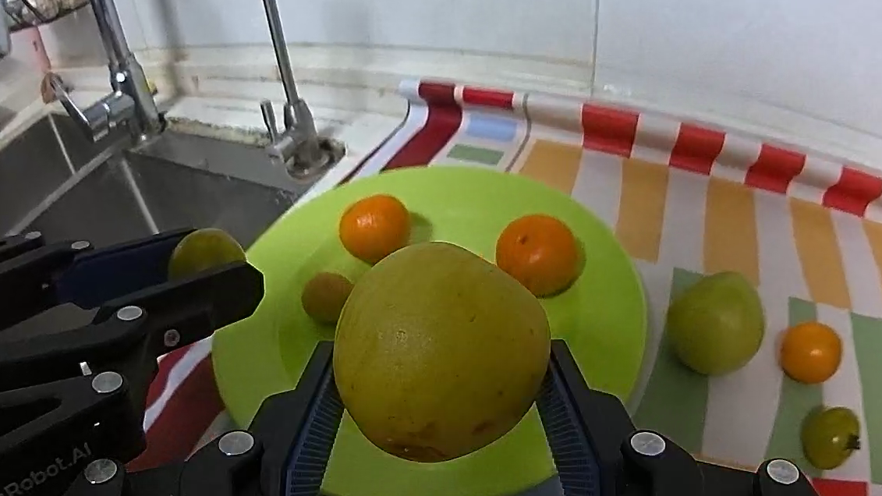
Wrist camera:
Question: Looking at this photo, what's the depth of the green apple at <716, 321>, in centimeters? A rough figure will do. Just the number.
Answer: 18

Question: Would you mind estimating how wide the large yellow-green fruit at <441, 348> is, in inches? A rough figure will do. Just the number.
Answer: 2

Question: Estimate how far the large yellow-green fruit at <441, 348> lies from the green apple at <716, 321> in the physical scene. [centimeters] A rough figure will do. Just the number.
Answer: 15

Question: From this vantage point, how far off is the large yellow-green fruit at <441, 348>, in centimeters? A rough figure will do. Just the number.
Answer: 9

